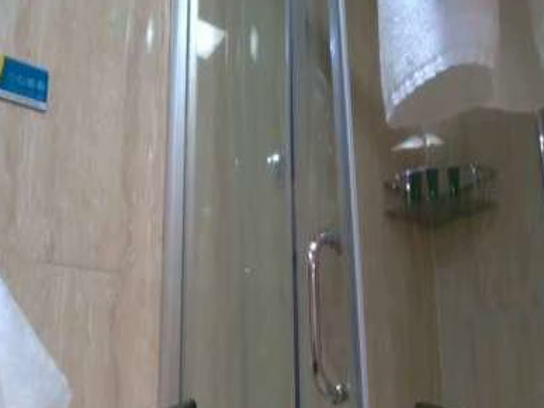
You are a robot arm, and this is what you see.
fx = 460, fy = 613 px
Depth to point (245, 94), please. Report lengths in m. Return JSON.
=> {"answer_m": 0.81}
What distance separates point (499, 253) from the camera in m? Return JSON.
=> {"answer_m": 1.23}
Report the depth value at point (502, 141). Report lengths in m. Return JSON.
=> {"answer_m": 1.28}
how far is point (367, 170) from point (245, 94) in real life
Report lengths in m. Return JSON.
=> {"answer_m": 0.61}
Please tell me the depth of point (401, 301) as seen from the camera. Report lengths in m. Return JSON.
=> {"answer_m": 1.29}
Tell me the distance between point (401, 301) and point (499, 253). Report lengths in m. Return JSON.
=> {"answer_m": 0.28}
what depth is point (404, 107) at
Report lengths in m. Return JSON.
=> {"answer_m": 0.52}
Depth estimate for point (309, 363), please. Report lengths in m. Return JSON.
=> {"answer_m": 0.54}
